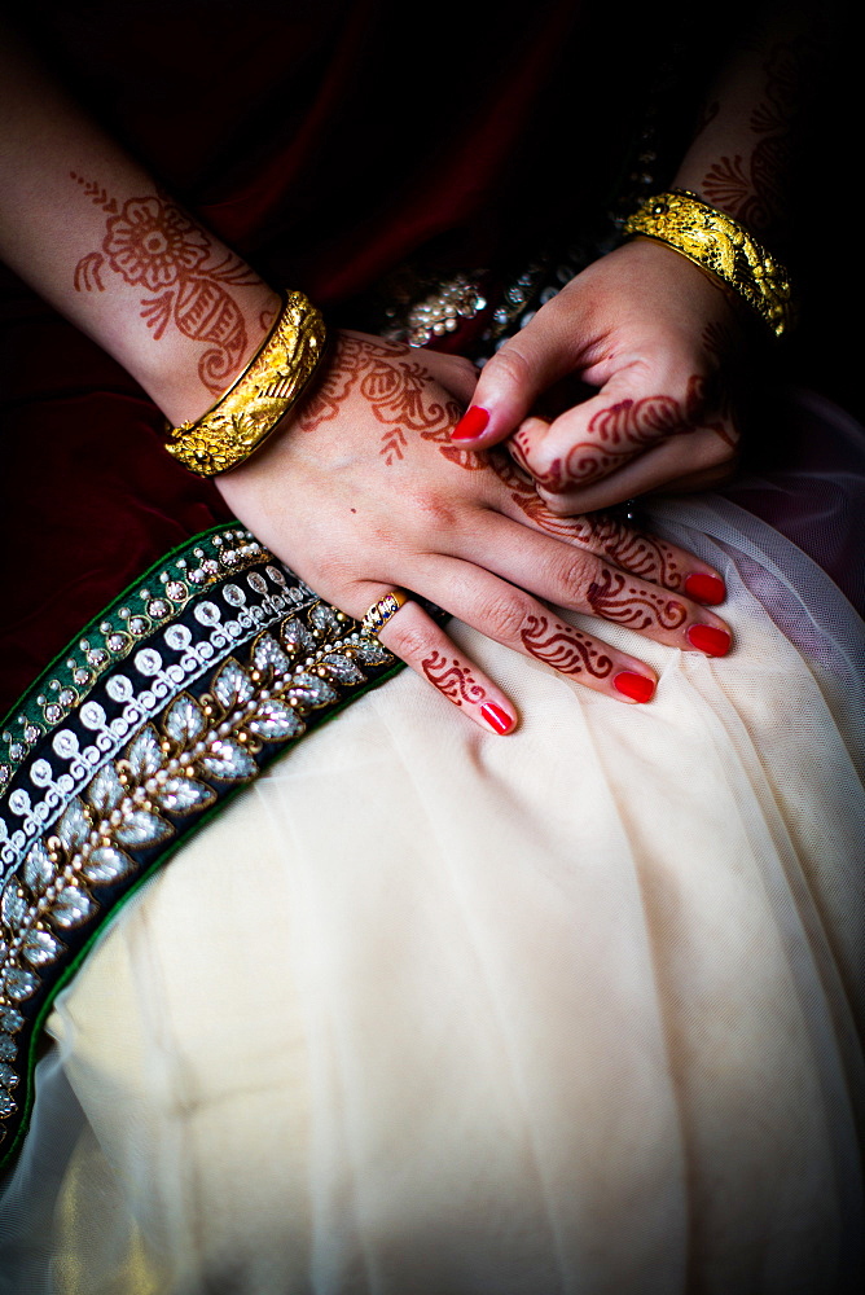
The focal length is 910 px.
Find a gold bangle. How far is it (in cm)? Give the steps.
Pixel: (255, 394)
Endpoints: (192, 470), (320, 315)
Apparent span = sqrt((320 - 192)^2 + (470 - 315)^2) = 201 px
Real span ≈ 6.3 cm
Depth = focal length * real span / apparent span = 910 * 6.3 / 201 = 28.5 cm
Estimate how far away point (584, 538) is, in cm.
29.0
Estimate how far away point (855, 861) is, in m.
0.247
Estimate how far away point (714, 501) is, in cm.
31.6
